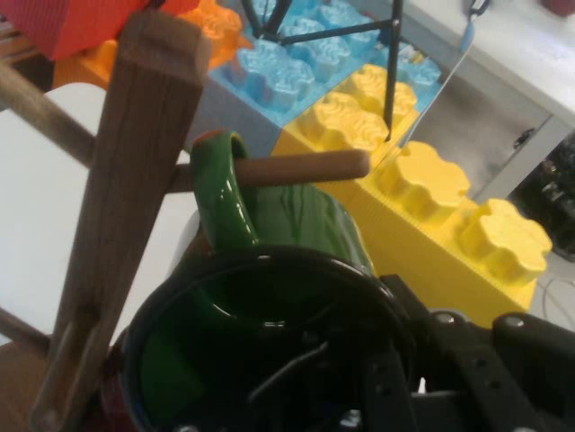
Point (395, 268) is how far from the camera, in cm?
roughly 89.7 centimetres
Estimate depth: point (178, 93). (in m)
roughly 0.141 metres
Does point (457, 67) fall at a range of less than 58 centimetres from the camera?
nope
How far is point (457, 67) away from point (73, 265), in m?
roughly 1.234 metres
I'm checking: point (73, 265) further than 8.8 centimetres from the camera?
yep
